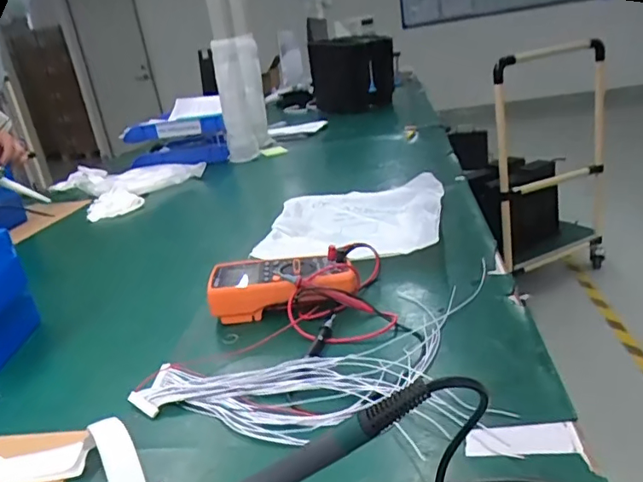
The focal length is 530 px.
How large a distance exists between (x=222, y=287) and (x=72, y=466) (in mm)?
243

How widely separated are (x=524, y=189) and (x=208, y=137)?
1048mm

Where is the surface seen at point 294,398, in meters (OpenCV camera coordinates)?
(-0.025, 0.148, 0.497)

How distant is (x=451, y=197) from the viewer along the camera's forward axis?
34.89 inches

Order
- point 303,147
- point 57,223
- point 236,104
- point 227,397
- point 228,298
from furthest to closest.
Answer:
point 303,147, point 236,104, point 57,223, point 228,298, point 227,397

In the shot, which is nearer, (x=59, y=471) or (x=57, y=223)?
(x=59, y=471)

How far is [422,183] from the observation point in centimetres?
93.4

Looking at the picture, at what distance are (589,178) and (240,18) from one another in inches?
54.30

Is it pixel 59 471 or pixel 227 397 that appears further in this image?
pixel 227 397

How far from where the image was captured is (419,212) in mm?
837

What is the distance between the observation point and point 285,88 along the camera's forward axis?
2475 millimetres

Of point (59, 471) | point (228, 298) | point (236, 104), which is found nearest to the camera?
point (59, 471)

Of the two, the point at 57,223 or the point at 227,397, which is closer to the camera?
the point at 227,397

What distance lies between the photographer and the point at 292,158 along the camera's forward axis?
59.13 inches

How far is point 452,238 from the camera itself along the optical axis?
731 mm

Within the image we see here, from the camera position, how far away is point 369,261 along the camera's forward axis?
727 mm

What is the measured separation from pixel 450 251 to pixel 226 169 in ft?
2.756

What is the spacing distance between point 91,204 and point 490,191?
1.233m

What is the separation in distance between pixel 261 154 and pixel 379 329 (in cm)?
95.1

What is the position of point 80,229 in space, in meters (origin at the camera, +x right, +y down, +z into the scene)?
(-0.510, -0.024, 1.119)

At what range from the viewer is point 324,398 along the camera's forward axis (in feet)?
1.600

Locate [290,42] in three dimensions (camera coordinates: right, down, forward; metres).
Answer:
(-0.134, -0.857, 2.274)

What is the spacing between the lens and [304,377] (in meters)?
0.515
